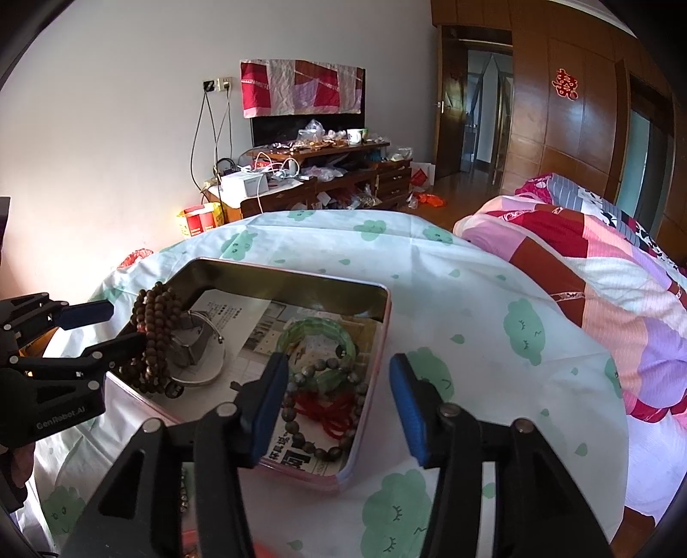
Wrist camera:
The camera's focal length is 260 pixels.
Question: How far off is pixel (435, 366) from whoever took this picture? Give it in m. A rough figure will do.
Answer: Approx. 0.19 meters

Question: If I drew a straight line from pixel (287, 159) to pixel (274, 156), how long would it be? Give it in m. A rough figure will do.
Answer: Approx. 0.15 meters

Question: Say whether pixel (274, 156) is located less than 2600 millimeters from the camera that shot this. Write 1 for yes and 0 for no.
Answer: 1

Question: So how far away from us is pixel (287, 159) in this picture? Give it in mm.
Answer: Approx. 1132 millimeters

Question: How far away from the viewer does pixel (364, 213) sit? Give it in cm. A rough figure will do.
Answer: Approx. 39 centimeters

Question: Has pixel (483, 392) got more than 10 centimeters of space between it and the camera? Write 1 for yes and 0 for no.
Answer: 1

